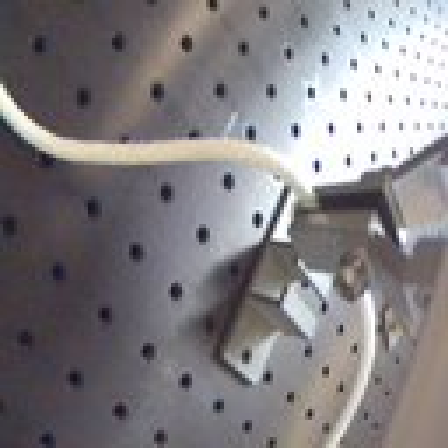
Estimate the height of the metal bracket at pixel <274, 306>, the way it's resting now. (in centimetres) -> 2.9 centimeters
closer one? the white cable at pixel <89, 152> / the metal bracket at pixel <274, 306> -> The white cable
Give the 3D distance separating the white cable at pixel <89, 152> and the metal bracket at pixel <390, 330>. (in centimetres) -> 26.5 centimeters
